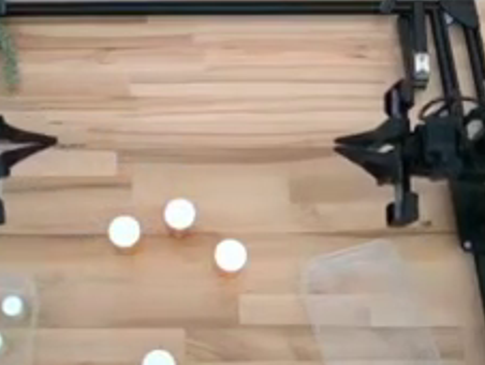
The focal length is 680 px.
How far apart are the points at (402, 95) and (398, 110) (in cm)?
2.9
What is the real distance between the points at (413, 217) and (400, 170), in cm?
6.5
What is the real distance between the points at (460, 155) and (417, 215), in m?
0.100
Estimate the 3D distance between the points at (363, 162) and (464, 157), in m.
0.121
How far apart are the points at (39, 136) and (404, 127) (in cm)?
44.9
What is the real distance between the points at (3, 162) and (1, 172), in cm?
1.3
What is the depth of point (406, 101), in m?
0.850
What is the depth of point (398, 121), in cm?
85.1
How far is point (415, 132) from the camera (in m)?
0.844
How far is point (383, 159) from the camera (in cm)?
83.4
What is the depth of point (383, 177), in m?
0.848
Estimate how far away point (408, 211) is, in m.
0.803
